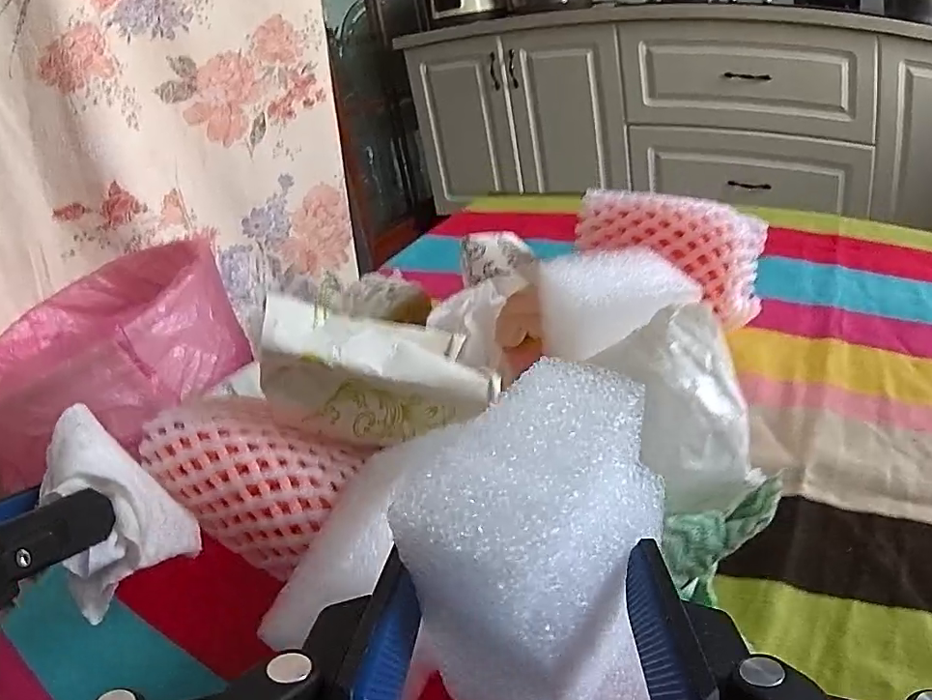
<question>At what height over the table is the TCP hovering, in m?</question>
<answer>~0.077 m</answer>
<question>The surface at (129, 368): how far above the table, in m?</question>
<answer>~0.057 m</answer>
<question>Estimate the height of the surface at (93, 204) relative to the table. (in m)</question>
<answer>~0.136 m</answer>
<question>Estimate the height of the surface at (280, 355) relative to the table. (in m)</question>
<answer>~0.093 m</answer>
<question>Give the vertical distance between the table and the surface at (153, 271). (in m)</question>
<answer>~0.058 m</answer>
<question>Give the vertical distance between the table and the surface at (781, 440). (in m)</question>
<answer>~0.000 m</answer>
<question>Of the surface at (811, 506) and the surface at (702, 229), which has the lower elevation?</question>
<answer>The surface at (811, 506)</answer>
